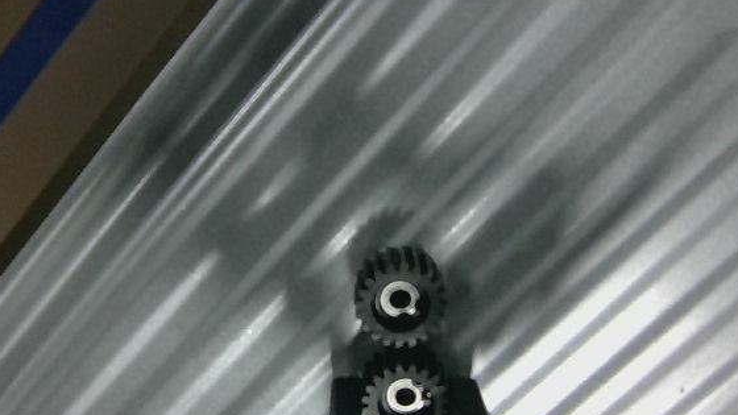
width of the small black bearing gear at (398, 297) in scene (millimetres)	20
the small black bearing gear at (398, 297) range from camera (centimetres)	14.0
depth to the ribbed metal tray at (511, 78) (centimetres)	13.7
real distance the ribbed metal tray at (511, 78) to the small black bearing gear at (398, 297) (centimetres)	5.5
